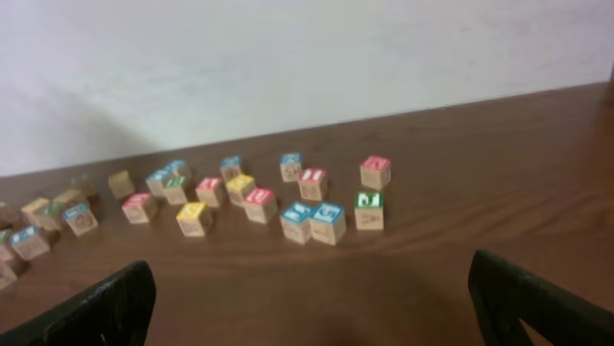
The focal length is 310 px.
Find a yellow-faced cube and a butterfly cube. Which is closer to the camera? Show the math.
Yellow-faced cube: pixel (240, 186), depth ≈ 41.7 cm
Butterfly cube: pixel (295, 215), depth ≈ 34.6 cm
Depths: 34.6 < 41.7
Answer: butterfly cube
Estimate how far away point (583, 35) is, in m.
0.540
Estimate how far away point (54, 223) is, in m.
0.447
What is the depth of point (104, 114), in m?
0.609
